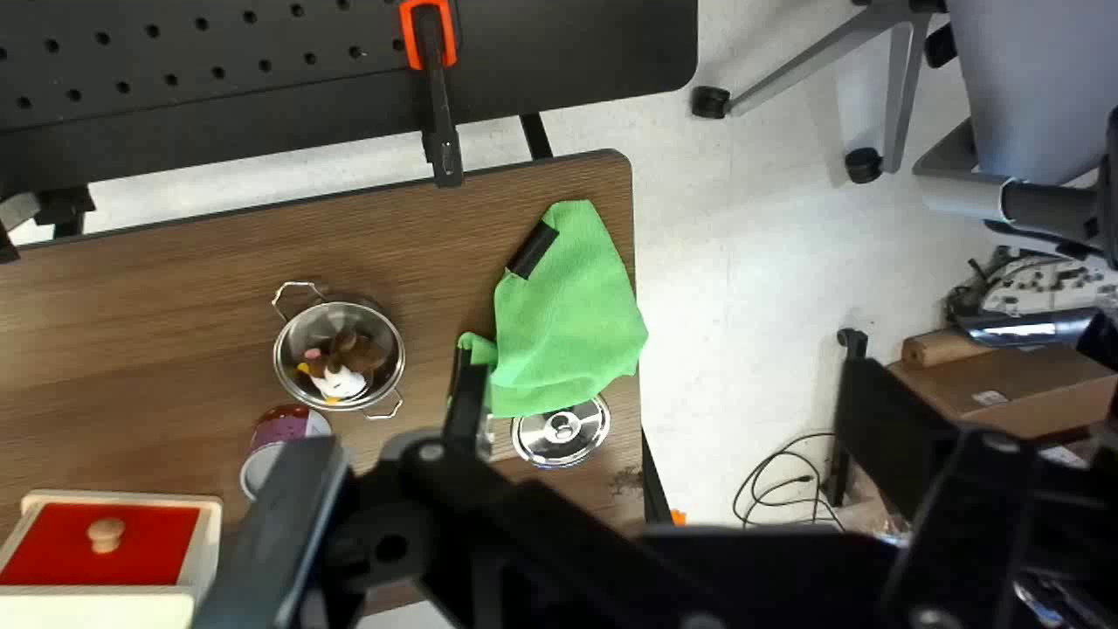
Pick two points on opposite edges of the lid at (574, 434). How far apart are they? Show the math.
Physical size ≈ 9.7 cm
Endpoints: (514, 450), (611, 425)
Size in the image = √((611 - 514)² + (450 - 425)²) = 100 px
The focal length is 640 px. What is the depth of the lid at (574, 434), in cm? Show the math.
Depth = focal length · physical size / size in the image = 640 · 9.7 / 100 = 62.1 cm
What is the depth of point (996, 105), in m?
0.75
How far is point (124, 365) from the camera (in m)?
0.50
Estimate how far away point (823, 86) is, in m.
1.31
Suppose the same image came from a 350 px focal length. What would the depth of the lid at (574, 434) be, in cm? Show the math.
Depth = focal length · physical size / size in the image = 350 · 9.7 / 100 = 33.9 cm
